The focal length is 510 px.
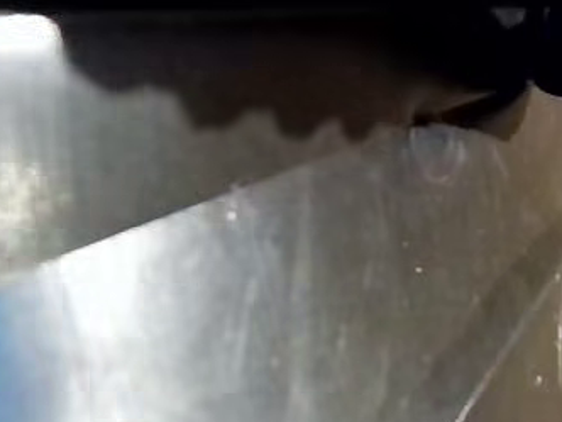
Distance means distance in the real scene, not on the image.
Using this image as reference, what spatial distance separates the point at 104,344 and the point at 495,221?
0.066 m

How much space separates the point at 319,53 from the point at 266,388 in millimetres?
43

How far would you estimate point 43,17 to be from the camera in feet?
0.172

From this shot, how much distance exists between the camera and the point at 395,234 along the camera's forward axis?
0.240ft

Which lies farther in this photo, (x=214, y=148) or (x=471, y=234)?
(x=471, y=234)

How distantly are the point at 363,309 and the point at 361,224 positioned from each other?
0.037ft

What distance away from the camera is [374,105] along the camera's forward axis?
7.5 centimetres

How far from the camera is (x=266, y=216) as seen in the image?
0.202 feet

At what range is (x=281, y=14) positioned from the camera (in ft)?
0.221

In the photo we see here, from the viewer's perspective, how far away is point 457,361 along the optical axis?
0.244ft

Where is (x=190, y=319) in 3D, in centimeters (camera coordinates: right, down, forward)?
(-0.8, 1.0, 5.4)

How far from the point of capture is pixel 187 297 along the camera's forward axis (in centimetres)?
5.4

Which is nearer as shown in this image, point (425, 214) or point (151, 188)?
point (151, 188)

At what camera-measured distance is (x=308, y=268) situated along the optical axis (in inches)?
2.50

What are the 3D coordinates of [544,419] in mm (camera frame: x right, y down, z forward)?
(43, 34, 80)

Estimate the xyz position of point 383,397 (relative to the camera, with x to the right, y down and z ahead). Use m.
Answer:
(0.013, 0.023, 0.065)

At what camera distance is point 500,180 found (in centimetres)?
8.9

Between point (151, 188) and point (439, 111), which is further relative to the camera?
point (439, 111)

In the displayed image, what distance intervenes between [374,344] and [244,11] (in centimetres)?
4.6
